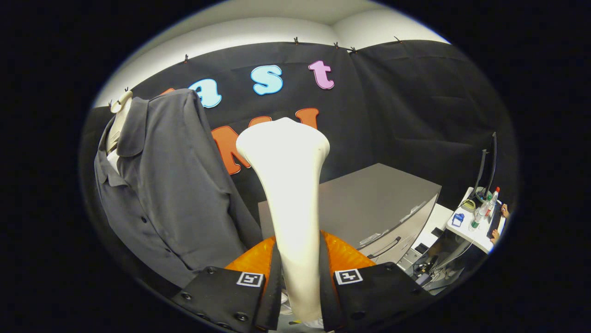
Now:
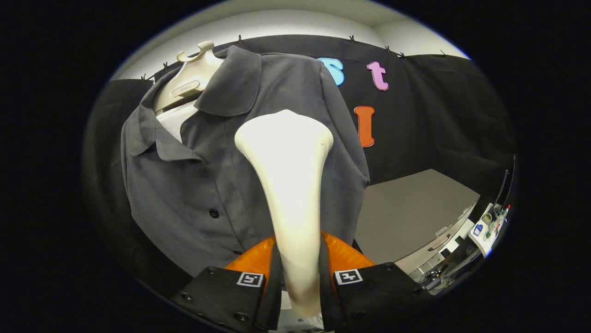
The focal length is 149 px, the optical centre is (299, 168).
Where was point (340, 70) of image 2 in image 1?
[279, 76]
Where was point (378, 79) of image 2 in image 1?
[322, 78]
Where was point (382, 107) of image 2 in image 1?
[327, 107]
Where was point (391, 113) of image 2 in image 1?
[339, 111]
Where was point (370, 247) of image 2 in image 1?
hidden
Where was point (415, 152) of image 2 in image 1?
[374, 148]
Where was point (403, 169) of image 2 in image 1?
[362, 166]
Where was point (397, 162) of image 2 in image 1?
[353, 160]
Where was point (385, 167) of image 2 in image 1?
[339, 167]
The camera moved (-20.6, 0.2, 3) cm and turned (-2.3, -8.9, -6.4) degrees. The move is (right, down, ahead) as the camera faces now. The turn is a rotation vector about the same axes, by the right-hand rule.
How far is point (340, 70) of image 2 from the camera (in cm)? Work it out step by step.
Match in image 1: (279, 76)
Lens distortion: too large to triangulate
Estimated depth ~ 72.7 cm
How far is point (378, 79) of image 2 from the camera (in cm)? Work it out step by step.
Match in image 1: (322, 78)
Lens distortion: too large to triangulate
Estimated depth ~ 79.3 cm
